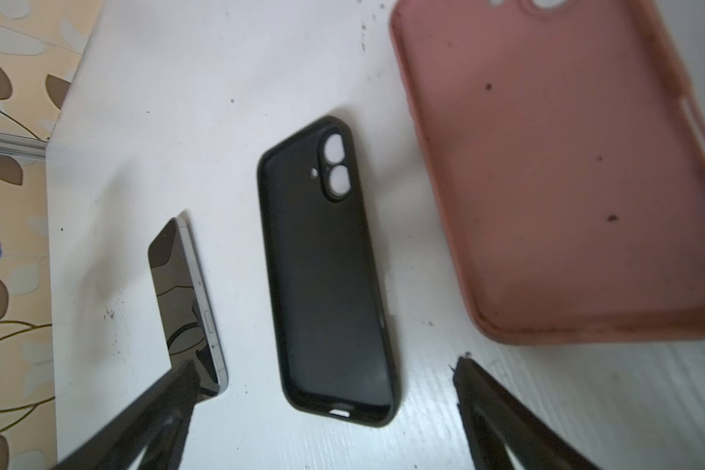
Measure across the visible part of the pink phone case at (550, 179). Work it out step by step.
Actual size ≈ 11.5 cm
Edge pixels: (545, 10), (555, 342)
Apparent size = √((555 − 545)² + (342 − 10)²) = 332 px
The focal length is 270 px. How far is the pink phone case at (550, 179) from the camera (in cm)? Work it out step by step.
Depth = focal length × actual size / apparent size = 270 × 11.5 / 332 = 9.4 cm
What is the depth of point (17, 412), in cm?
53.0
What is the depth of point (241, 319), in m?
0.205
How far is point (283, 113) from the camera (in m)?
0.186
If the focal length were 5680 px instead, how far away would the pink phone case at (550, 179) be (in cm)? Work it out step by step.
Depth = focal length × actual size / apparent size = 5680 × 11.5 / 332 = 196.7 cm
